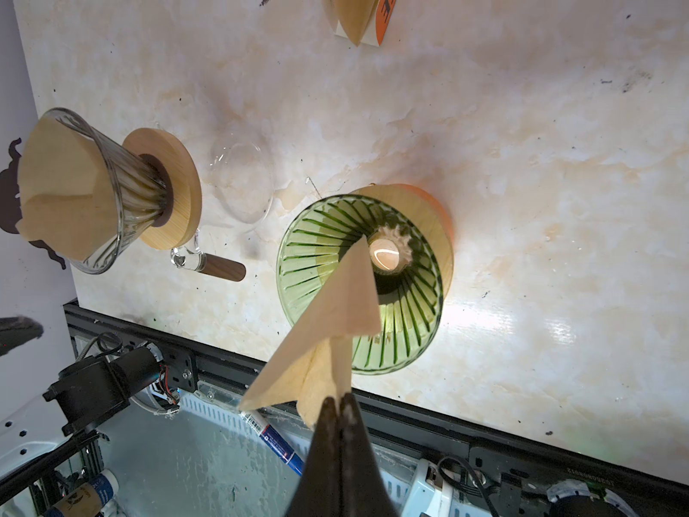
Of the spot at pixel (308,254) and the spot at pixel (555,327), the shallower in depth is the spot at pixel (308,254).
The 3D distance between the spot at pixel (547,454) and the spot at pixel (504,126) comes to 286 millimeters.
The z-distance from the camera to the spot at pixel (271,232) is 361 millimeters.
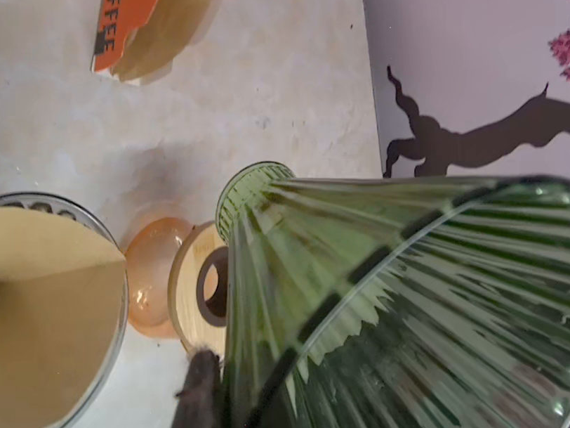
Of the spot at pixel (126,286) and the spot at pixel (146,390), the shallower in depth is the spot at pixel (126,286).
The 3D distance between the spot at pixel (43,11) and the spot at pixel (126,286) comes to 262 millimeters.
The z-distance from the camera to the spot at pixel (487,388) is 137 millimeters.
